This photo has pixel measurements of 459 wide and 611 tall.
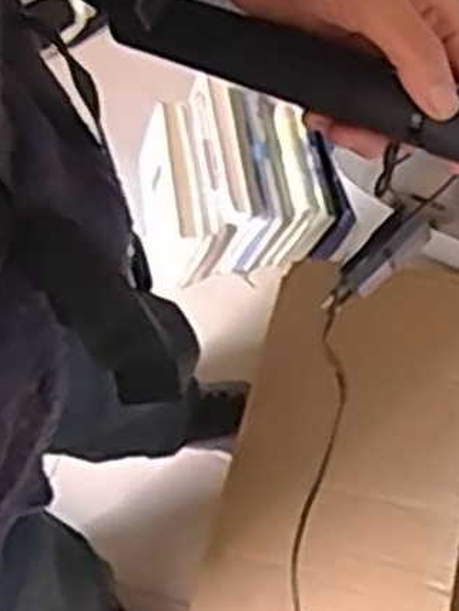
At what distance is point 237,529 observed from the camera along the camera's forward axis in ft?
3.569

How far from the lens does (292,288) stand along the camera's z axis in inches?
48.39

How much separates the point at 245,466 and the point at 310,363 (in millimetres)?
127

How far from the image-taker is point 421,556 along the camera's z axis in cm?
109.3

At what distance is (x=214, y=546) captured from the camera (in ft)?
3.570

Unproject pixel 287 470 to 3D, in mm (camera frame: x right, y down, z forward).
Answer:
(60, 165, 1105)

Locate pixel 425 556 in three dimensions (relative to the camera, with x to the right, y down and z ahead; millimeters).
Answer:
(197, 249, 1092)

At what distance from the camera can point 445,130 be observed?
400 millimetres

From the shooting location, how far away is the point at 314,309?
3.963 feet

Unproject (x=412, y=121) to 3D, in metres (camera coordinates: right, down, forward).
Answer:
(0.072, -0.072, 0.410)

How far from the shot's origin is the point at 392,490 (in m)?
1.115

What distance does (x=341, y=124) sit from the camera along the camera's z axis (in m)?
0.430

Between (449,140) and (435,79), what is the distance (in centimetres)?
2.8

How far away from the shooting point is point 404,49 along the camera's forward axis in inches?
14.92
